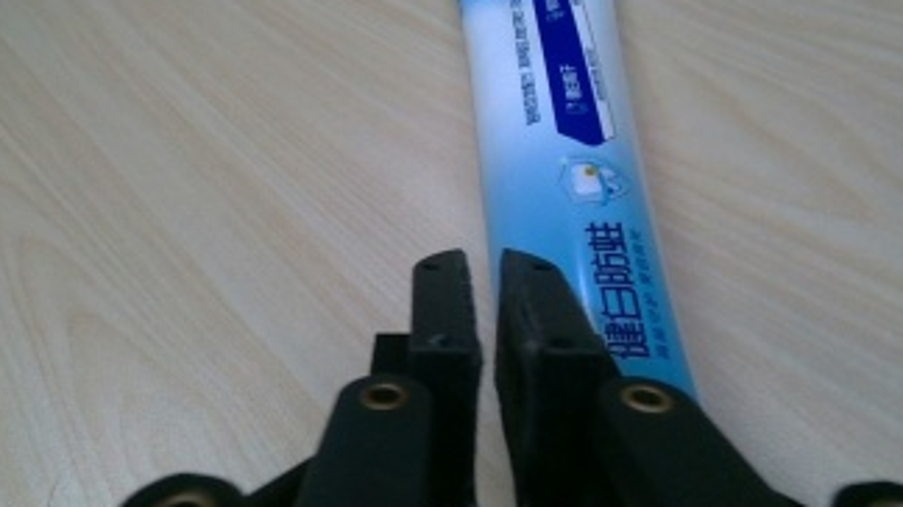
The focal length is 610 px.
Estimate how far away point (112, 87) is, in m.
0.238
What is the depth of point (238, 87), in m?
0.223
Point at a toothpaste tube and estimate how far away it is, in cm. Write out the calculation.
Position in the image: (558, 146)
Endpoints: (484, 199), (640, 169)
Span in pixels = √((640 - 484)² + (199 - 169)²) = 159 px
Physical span ≈ 3.9 cm
Depth = focal length × physical span / span in pixels = 610 × 3.9 / 159 = 15.0 cm
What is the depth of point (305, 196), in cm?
19.0
